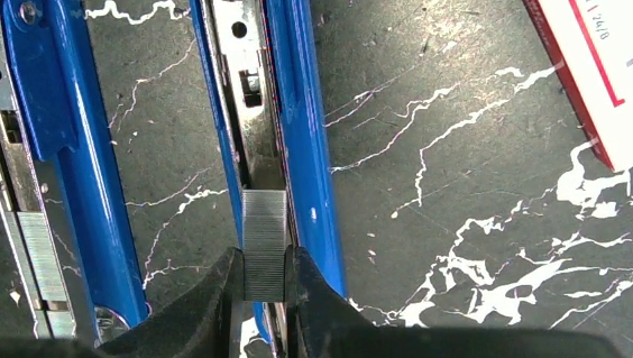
the spot at [179, 281] vs the spot at [604, 148] closest ... the spot at [604, 148]
the spot at [519, 89] depth (from camera) ... 15.2cm
3D distance between the spot at [179, 281] and the spot at [289, 166] ... 8.1cm
